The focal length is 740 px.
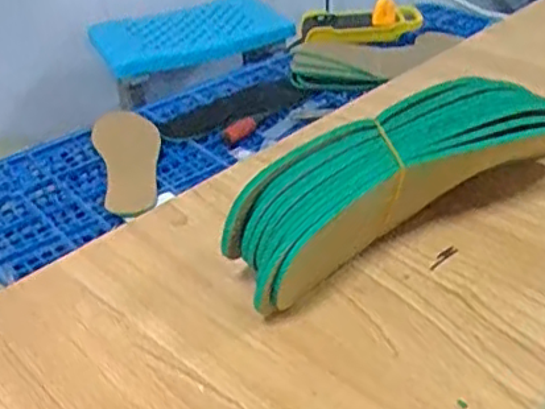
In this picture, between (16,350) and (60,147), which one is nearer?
(16,350)

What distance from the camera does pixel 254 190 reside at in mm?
387

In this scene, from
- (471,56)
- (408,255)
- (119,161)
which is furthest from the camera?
(119,161)

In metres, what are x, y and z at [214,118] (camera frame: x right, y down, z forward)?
(-0.090, -0.135, 1.142)

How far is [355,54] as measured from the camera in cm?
120.9

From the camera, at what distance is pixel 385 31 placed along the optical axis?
48.08 inches

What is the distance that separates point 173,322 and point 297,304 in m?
0.070

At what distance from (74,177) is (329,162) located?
0.706 metres

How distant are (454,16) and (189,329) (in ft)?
3.312

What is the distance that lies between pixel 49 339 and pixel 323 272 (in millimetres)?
158

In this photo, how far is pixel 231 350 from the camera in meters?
0.389

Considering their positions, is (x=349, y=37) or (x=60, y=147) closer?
(x=60, y=147)

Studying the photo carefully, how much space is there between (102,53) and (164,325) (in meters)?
1.115

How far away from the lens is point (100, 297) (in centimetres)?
42.8

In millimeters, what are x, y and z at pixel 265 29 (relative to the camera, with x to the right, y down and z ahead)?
(-13, -353, 1483)

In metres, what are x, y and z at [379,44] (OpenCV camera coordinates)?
(0.178, -0.267, 1.228)

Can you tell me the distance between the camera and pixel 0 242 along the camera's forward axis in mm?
1002

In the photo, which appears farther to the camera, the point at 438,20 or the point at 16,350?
the point at 438,20

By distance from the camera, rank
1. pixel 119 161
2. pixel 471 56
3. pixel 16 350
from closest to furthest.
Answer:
pixel 16 350 → pixel 471 56 → pixel 119 161

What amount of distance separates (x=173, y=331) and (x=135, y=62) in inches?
43.91

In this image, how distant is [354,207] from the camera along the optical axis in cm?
40.3

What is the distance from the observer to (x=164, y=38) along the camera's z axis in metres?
1.426

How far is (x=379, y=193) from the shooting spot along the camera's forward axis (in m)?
0.408
